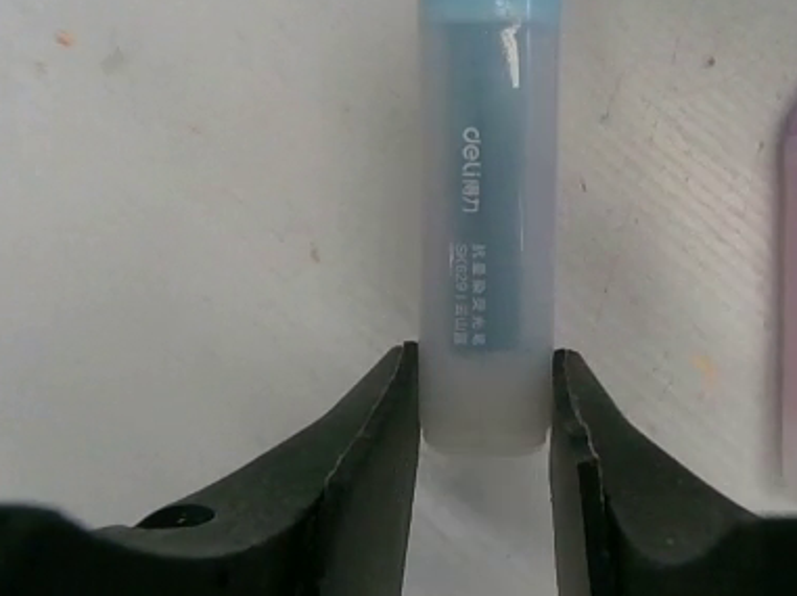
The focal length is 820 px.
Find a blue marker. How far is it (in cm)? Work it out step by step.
Position in the image: (490, 5)
Opposite edges: (425, 141), (555, 141)
Apparent span = 555 - 425 = 130 px
Actual span ≈ 2.1 cm
Distance = focal length · actual span / apparent span = 820 · 2.1 / 130 = 13.2 cm
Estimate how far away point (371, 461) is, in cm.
9.6
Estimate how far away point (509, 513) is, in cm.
19.1
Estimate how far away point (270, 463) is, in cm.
9.3
